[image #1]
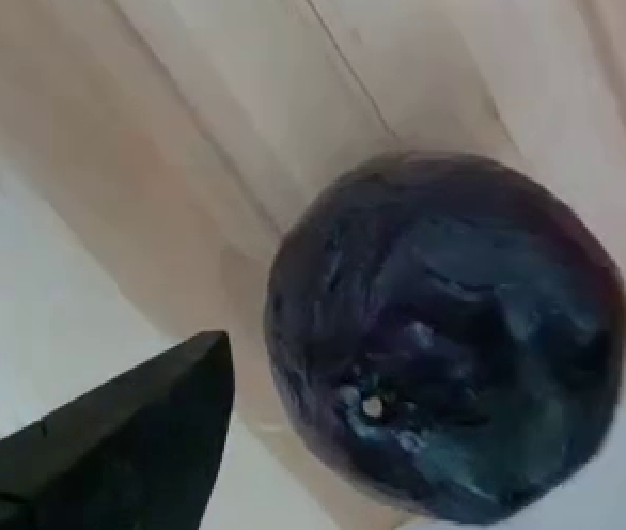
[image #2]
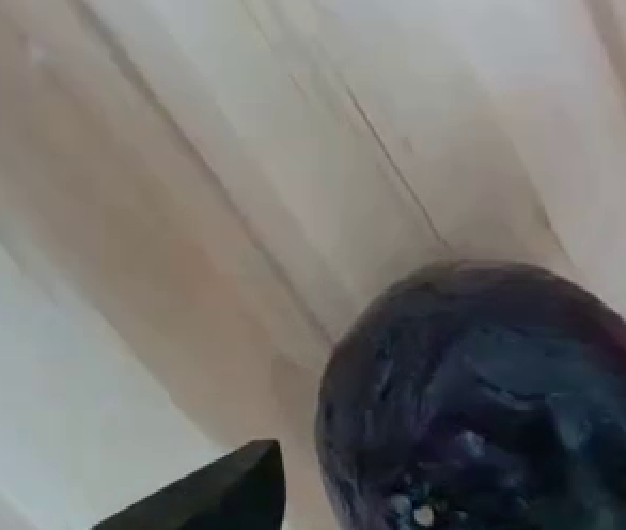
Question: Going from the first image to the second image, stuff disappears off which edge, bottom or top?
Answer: bottom

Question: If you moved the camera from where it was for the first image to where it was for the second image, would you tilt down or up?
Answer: up

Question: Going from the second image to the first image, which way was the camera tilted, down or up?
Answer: down

